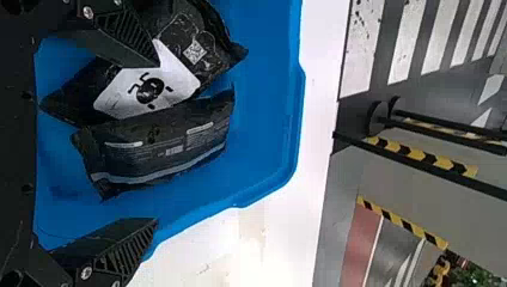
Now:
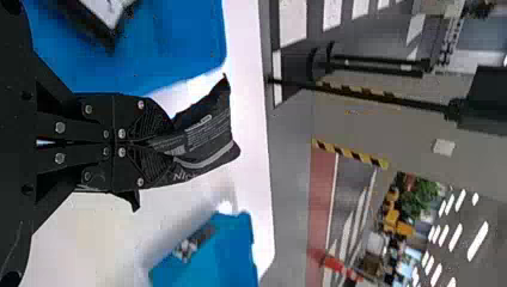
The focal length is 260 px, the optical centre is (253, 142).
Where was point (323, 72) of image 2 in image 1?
[382, 126]
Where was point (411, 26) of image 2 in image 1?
[487, 87]
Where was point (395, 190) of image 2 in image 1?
[445, 263]
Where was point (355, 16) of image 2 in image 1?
[425, 71]
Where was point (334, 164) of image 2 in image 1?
[377, 225]
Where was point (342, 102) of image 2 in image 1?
[398, 167]
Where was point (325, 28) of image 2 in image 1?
[391, 81]
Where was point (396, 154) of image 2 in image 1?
[459, 236]
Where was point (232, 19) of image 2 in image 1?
[307, 105]
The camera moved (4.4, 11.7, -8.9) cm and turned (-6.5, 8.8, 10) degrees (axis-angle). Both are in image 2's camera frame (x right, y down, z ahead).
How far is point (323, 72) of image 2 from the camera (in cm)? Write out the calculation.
In image 1: (382, 126)
Lens distortion: small
With the camera's turn undone = (382, 126) rotated by (6.5, -8.8, -10) degrees = (330, 80)
Shift in y = 80 - 72 = 8 px, too small to triangulate
Estimated depth: about 257.7 cm
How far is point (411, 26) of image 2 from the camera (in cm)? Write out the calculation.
In image 1: (487, 87)
Lens distortion: small
With the camera's turn undone = (487, 87) rotated by (6.5, -8.8, -10) degrees = (416, 29)
Shift in x = 416 - 411 = 5 px, too small to triangulate
Estimated depth: about 568.9 cm
